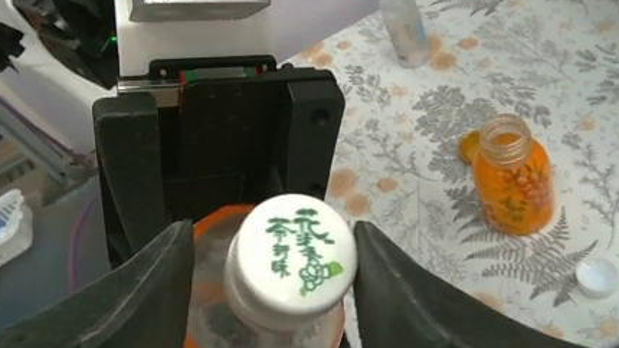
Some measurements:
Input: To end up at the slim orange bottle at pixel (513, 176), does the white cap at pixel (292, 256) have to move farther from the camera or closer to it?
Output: farther
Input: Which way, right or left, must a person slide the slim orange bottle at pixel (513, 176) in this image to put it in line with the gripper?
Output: left
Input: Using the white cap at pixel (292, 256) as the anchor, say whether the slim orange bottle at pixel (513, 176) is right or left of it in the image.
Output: right
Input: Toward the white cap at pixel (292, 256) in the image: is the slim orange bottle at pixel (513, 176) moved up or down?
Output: down
